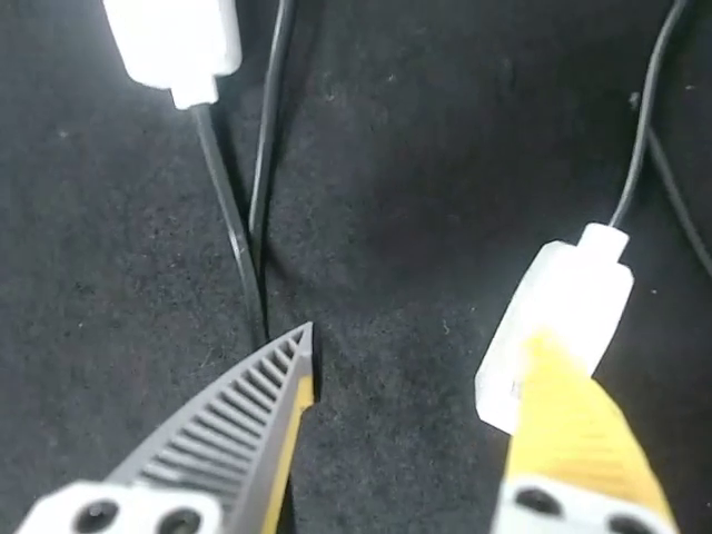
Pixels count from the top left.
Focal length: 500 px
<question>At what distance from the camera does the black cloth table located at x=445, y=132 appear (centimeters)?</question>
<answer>14.2 cm</answer>
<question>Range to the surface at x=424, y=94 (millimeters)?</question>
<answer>141 mm</answer>
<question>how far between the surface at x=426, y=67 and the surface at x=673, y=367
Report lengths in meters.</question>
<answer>0.111 m</answer>
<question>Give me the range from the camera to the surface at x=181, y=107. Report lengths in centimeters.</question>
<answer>14.5 cm</answer>
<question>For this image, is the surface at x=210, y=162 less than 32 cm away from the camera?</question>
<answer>yes</answer>
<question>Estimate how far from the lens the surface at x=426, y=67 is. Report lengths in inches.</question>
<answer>5.5 in</answer>
